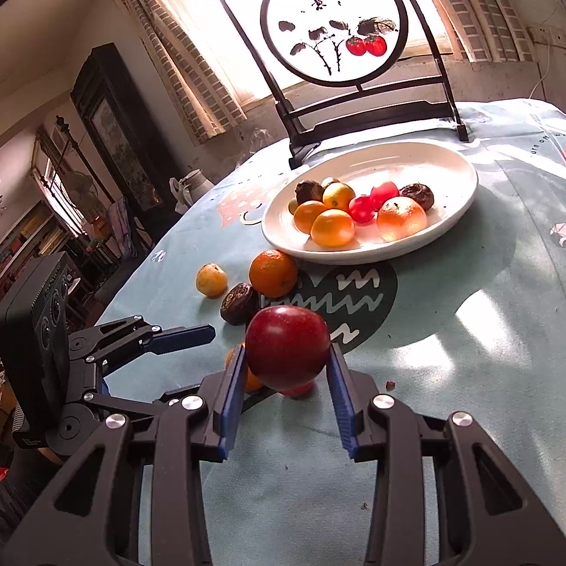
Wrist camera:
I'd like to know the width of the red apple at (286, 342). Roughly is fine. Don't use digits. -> four centimetres
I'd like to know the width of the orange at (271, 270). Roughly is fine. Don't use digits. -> four centimetres
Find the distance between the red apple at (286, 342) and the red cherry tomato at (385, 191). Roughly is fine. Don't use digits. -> nineteen centimetres
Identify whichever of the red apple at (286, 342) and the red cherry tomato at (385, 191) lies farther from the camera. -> the red cherry tomato
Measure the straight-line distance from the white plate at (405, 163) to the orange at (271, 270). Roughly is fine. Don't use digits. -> twenty-five centimetres
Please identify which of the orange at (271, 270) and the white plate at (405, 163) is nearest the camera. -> the orange
